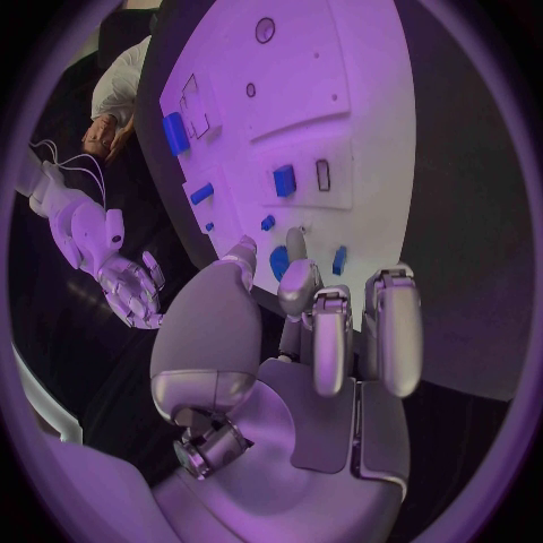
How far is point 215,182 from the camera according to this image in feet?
0.721

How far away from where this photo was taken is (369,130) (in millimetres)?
88

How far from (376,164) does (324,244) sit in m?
0.094

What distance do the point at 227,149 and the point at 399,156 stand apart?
0.199 m

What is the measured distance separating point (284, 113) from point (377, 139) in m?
0.082

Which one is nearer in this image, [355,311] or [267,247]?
[355,311]

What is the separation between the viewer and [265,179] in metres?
0.170

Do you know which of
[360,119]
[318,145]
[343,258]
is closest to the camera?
[360,119]

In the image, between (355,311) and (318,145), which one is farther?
(355,311)

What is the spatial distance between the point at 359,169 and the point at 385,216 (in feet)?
0.140

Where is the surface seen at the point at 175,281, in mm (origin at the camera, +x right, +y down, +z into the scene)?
(-712, 54, 980)

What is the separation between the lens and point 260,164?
0.534ft

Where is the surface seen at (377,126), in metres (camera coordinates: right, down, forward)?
(0.079, -0.090, 0.082)

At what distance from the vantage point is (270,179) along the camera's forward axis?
0.165 m

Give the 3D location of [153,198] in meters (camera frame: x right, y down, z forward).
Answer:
(-0.705, -0.341, 0.693)

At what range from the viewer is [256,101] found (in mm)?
116

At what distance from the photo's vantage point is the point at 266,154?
0.495ft

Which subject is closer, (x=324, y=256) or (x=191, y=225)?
(x=324, y=256)

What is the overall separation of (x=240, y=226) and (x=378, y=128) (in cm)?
22.7

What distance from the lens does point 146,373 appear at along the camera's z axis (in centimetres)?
60.3

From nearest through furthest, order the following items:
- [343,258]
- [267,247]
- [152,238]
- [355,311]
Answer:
[343,258] < [355,311] < [267,247] < [152,238]

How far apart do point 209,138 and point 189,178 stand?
12.5 cm

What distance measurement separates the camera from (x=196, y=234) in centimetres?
42.9
